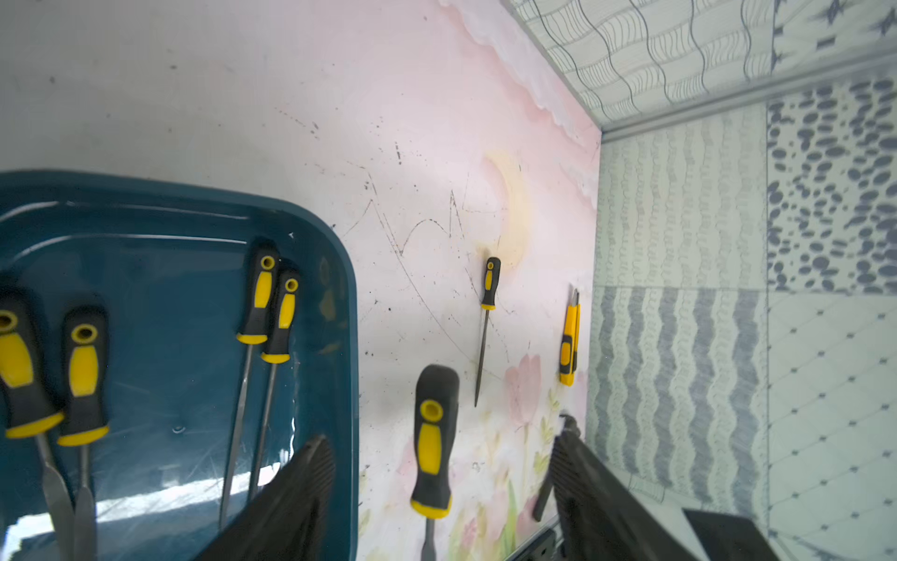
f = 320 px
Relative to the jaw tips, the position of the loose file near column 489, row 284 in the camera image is higher.
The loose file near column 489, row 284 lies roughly 11.9 in from the fingertips.
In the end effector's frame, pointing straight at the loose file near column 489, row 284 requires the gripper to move down.
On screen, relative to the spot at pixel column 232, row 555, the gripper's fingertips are higher.
